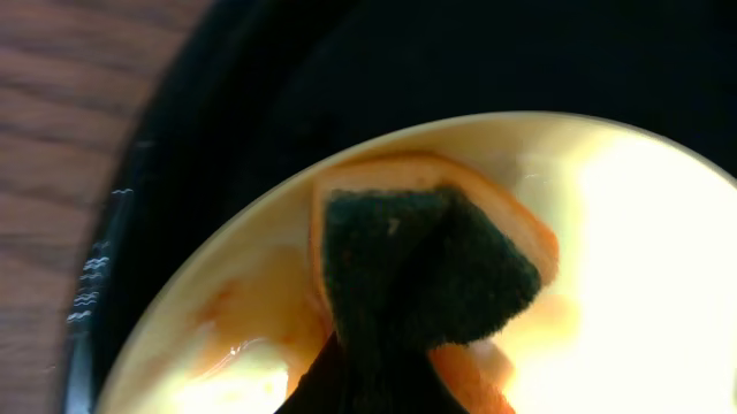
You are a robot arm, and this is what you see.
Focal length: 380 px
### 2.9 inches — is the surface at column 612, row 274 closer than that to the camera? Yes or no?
No.

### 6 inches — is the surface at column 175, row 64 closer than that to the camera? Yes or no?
Yes.

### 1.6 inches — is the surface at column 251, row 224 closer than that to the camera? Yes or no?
No.

